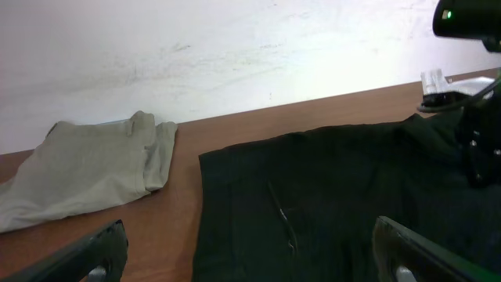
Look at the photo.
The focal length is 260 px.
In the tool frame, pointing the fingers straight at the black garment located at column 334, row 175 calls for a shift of 12.2 centimeters to the right and 13.7 centimeters down.
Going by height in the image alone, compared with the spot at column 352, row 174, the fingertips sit lower.
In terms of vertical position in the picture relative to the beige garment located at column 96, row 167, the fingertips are further down.
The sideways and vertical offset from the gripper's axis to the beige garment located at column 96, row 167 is 26.1 centimeters to the left and 15.4 centimeters down.
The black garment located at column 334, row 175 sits 37.2 centimeters from the camera.
